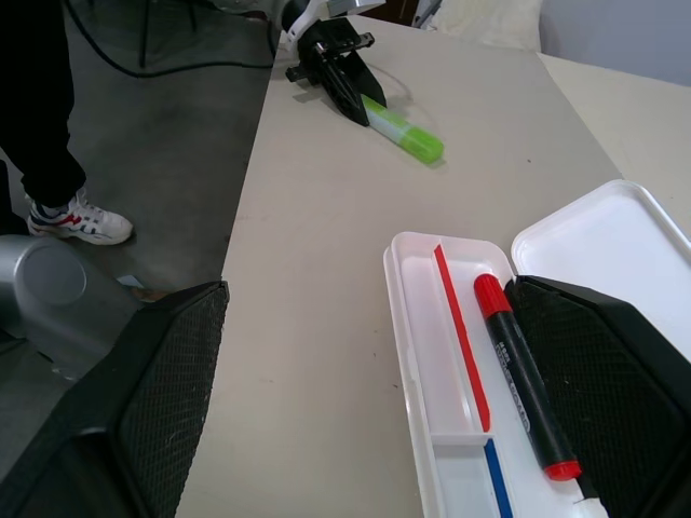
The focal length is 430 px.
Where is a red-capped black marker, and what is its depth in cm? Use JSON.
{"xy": [555, 455], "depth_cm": 22.2}
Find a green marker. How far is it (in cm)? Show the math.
Pixel: (411, 137)
Opposite edges: (367, 113), (441, 156)
Apparent size = sqrt((441 - 367)^2 + (156 - 113)^2) = 86 px
True size: about 8.6 cm
Depth = focal length * true size / apparent size = 430 * 8.6 / 86 = 43.0 cm
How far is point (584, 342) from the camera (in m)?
0.07
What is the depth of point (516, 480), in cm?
22.0
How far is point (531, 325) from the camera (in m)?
0.09
